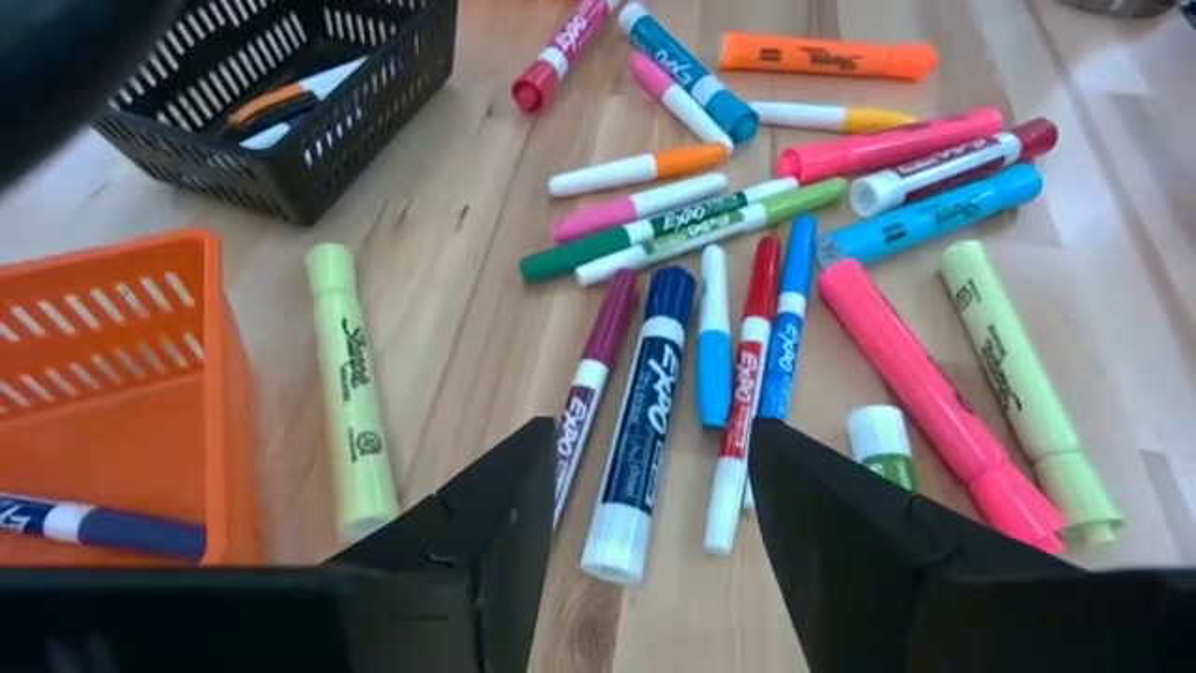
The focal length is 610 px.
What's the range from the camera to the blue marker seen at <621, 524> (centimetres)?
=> About 17.8 cm
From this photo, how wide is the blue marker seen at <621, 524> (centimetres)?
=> About 1.7 cm
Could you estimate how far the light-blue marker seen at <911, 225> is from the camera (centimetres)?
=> About 25.5 cm
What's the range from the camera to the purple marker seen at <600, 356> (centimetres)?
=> About 22.0 cm
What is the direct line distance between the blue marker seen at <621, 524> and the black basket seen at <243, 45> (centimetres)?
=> About 30.4 cm
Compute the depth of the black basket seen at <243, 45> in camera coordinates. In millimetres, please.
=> About 304 mm
